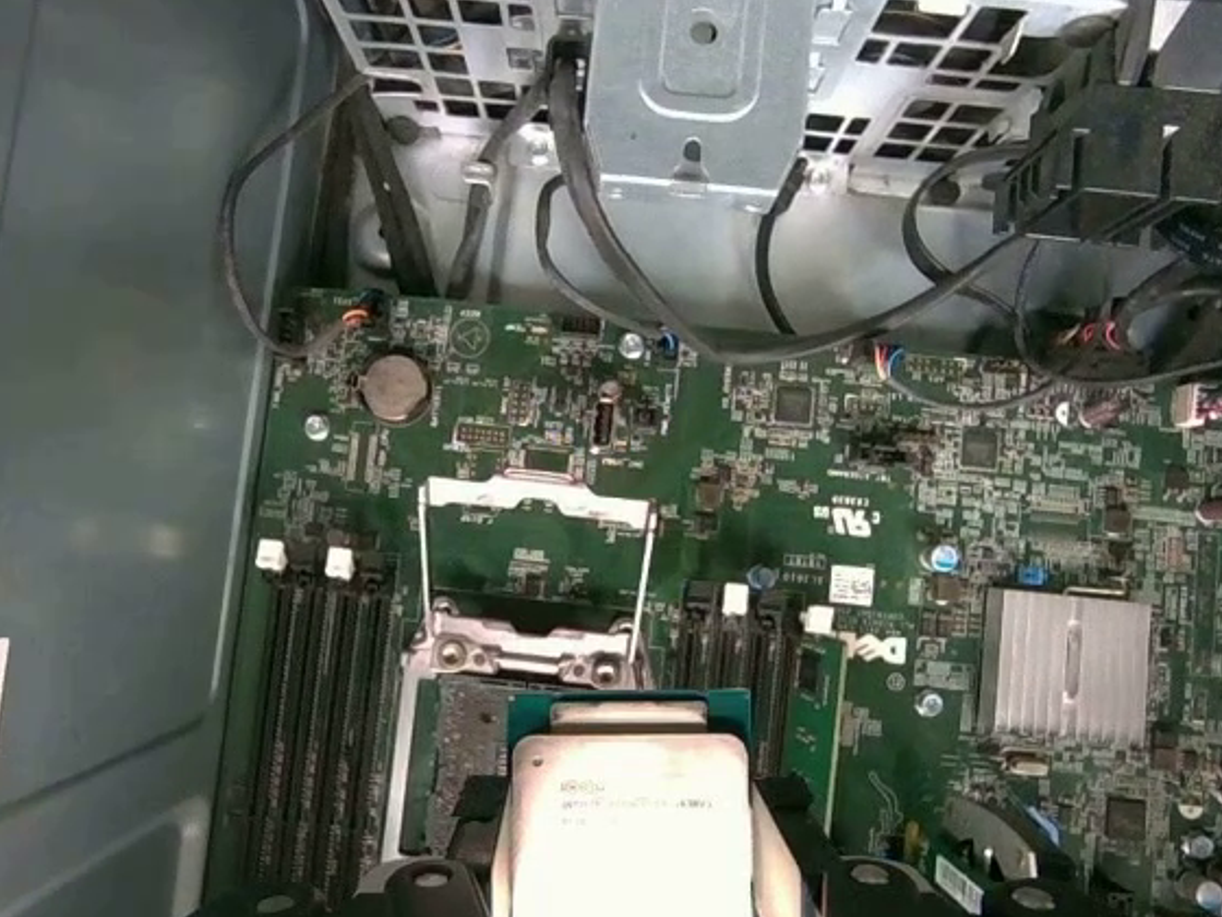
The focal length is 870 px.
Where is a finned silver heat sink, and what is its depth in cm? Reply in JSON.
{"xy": [1061, 673], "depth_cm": 24.9}
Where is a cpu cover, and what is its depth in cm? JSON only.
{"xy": [537, 496], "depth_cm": 26.5}
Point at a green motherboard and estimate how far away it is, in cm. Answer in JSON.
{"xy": [871, 466], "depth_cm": 26.5}
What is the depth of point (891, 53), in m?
0.221
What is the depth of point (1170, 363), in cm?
26.7
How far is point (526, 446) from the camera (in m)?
0.268
